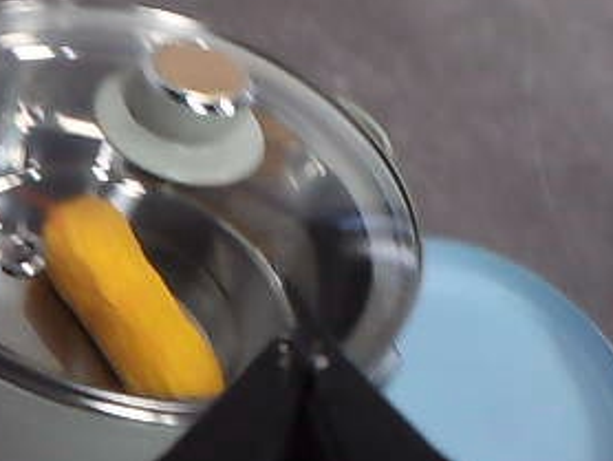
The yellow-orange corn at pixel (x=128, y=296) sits 0.42m from the camera.
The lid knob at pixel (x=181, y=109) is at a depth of 0.37m.
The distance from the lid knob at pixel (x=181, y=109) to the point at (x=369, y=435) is 0.28m.
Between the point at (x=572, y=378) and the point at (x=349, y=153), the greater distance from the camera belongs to the point at (x=572, y=378).
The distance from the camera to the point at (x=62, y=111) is 0.47m.
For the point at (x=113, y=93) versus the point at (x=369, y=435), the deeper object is the point at (x=113, y=93).
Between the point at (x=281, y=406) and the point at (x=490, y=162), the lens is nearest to the point at (x=281, y=406).
